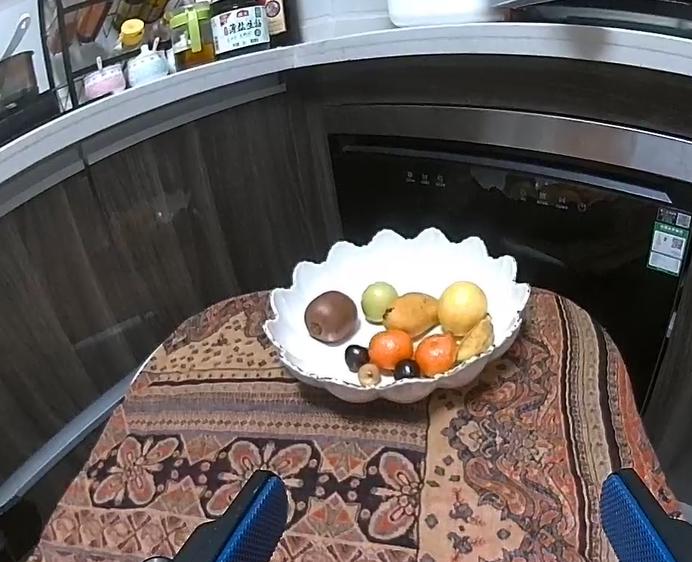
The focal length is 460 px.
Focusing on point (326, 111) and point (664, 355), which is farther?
point (326, 111)

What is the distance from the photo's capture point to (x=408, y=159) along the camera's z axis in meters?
0.689

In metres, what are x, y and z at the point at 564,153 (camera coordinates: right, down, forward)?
(0.261, -0.167, 0.508)

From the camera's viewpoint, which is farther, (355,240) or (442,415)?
(355,240)

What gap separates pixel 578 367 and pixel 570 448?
0.371 feet

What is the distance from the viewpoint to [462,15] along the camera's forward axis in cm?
74.3

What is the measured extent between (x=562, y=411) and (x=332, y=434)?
223 mm

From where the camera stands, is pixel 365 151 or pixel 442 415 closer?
pixel 442 415

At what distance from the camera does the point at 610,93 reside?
0.431 meters

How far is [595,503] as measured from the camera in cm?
28.9

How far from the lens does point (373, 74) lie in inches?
25.81

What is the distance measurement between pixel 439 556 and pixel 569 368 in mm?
246

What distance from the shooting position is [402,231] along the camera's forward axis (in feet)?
2.525

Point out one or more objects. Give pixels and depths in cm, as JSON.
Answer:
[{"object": "yellow fruit", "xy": [463, 307], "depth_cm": 47.9}, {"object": "bowl", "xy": [318, 283], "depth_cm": 58.0}]

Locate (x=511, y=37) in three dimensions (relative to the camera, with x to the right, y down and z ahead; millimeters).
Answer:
(174, -292, 456)

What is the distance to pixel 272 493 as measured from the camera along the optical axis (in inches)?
3.87

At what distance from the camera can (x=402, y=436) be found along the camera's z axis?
1.322 ft

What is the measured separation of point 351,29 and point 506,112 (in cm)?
50.5
